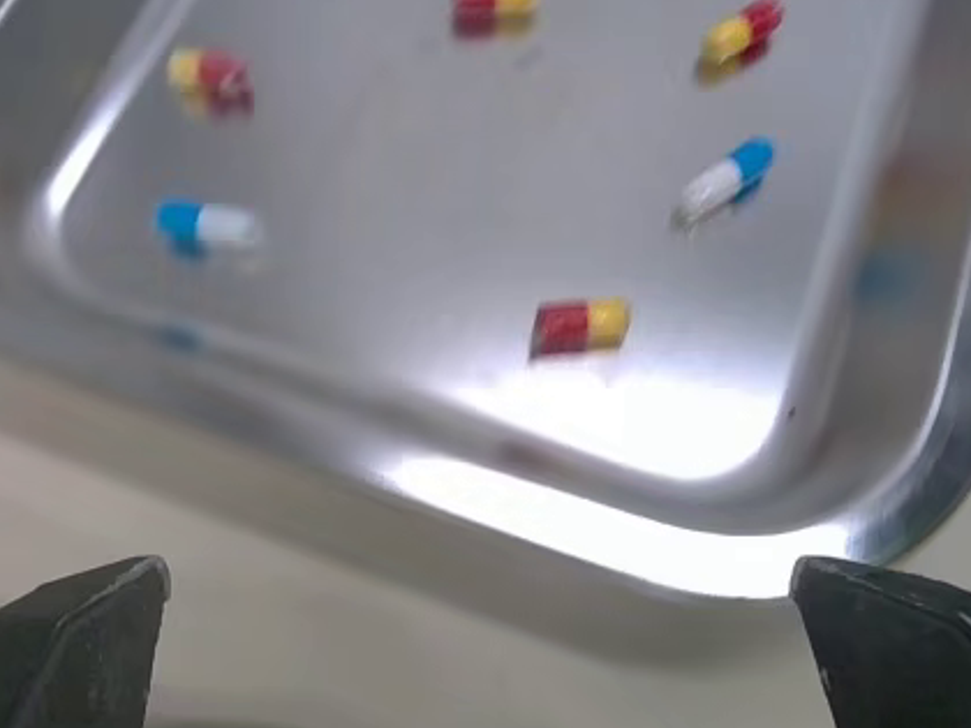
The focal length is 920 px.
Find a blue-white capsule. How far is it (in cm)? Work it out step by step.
Pixel: (738, 174)
Endpoints: (678, 217), (773, 148)
Apparent span = sqrt((773 - 678)^2 + (217 - 148)^2) = 117 px
Real span ≈ 2.3 cm
Distance from the camera = focal length * real span / apparent span = 920 * 2.3 / 117 = 18.1 cm
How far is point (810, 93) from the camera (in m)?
0.202
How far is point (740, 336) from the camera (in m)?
0.183
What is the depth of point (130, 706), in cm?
9.0
